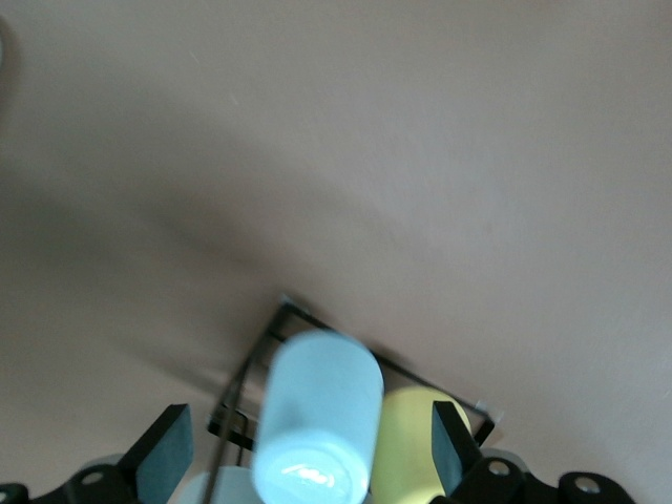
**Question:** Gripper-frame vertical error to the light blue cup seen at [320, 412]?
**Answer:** down by 2.3 cm

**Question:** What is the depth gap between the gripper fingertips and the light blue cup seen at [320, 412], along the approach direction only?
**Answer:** 4.7 cm

